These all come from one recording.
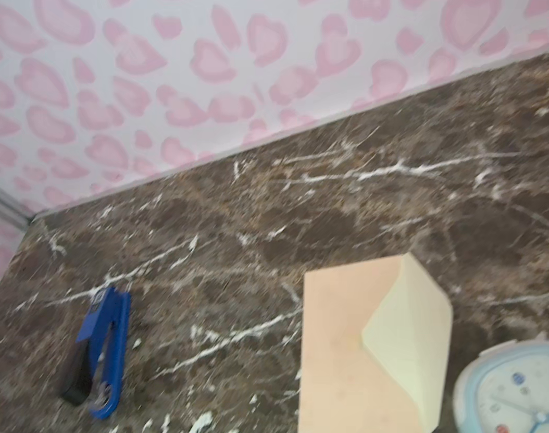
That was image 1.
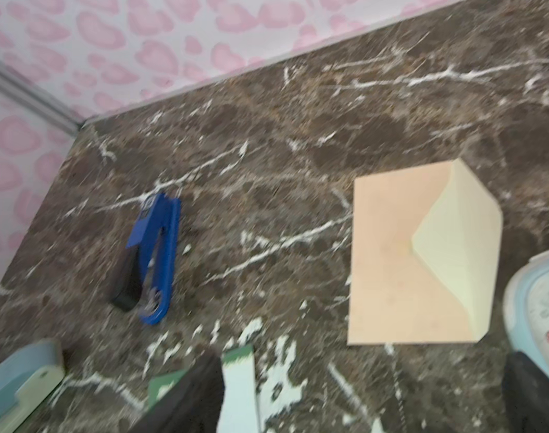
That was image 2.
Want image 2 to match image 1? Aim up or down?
up

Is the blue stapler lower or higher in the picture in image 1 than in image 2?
lower

